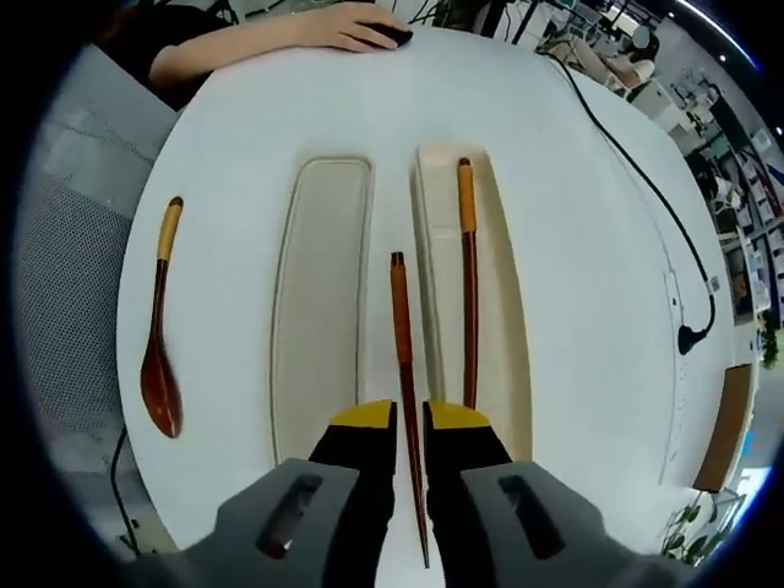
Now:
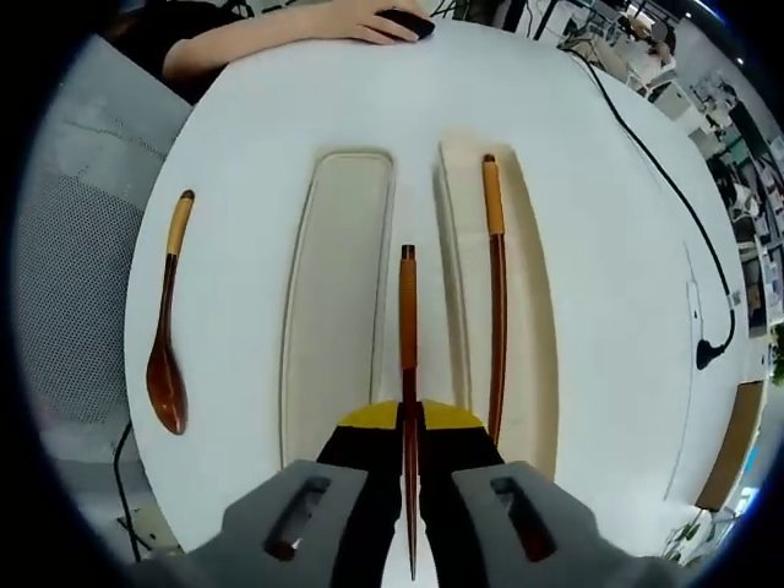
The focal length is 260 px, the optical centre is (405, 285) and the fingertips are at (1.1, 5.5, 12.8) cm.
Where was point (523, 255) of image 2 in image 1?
[494, 252]
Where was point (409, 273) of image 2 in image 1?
[400, 280]
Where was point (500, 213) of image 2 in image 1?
[473, 214]
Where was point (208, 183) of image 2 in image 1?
[195, 188]
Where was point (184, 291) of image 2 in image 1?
[174, 298]
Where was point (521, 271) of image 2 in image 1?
[491, 268]
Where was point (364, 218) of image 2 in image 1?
[345, 222]
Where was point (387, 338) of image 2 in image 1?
[371, 340]
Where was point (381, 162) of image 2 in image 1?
[360, 167]
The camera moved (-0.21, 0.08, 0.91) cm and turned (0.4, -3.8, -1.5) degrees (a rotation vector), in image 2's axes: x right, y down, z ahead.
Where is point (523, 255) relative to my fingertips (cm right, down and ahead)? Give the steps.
Same point in image 1: (494, 252)
Lens distortion: small
Without the rotation = (494, 252) rotated by (-0.4, 3.8, 1.5) degrees = (514, 256)
Parallax in x = 514 − 523 = -9 px, too small to triangulate
Depth by eye ≈ 13.5 cm
Right of the camera ≈ 6.7 cm
Down from the camera ≈ -1.7 cm
Offset = (right, down, depth) − fingertips = (6.7, -1.7, 13.5) − (1.1, 5.5, 12.8) = (5.6, -7.2, 0.7) cm
If I closed now, would that point be between the fingertips? no
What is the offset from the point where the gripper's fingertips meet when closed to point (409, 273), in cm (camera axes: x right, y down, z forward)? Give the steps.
Same point in image 1: (400, 280)
Lens distortion: small
Without the rotation = (400, 280) rotated by (-0.4, 3.8, 1.5) degrees = (417, 282)
Parallax in y = 282 − 273 = 9 px, too small to triangulate
Depth by eye ≈ 13.5 cm
Right of the camera = (x − centre x) × depth / focal length = (409 − 405) × 13.5 / 260 = 0.2 cm
Down from the camera = (y − centre y) × depth / focal length = (273 − 285) × 13.5 / 260 = -0.6 cm
Offset = (right, down, depth) − fingertips = (0.2, -0.6, 13.5) − (1.1, 5.5, 12.8) = (-0.9, -6.1, 0.7) cm
If I closed now, would that point be between the fingertips? no
